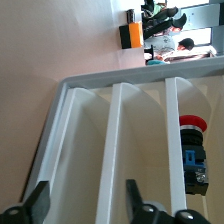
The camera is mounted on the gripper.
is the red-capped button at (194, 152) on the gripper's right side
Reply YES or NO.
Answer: YES
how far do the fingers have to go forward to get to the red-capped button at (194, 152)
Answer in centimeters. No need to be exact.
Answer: About 4cm
